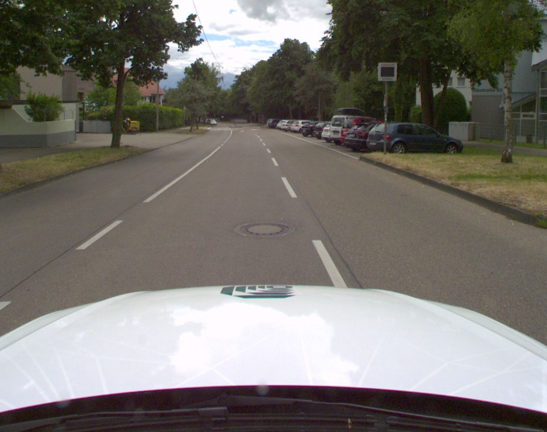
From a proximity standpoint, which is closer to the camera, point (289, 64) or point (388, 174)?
point (388, 174)

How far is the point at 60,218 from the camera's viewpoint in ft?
22.7

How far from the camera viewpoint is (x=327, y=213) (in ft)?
23.7

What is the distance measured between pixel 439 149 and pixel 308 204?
1260 centimetres

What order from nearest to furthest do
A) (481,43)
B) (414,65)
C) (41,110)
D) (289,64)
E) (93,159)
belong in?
1. (481,43)
2. (93,159)
3. (41,110)
4. (414,65)
5. (289,64)

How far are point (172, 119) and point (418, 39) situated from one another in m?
45.3

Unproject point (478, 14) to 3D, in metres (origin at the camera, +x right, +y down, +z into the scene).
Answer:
(6.05, -5.83, 12.36)

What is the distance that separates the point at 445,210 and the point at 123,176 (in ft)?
27.2

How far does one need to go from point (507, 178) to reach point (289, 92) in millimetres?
60334

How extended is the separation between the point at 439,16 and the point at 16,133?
815 inches

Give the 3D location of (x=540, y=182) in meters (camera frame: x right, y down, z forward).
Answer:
(5.32, -0.71, 9.17)

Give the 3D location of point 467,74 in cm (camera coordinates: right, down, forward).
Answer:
(1185, -861, 2652)

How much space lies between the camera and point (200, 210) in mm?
7429

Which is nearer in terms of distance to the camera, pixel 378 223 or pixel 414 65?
pixel 378 223

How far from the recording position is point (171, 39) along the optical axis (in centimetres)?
1909

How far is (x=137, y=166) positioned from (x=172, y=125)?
159ft

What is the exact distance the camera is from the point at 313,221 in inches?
262

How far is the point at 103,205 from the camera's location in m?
7.96

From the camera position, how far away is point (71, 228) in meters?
6.38

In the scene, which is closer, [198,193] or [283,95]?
[198,193]

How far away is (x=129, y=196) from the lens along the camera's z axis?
8748mm

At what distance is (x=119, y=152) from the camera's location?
17.9 meters

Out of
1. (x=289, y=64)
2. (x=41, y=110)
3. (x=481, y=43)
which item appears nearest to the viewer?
(x=481, y=43)
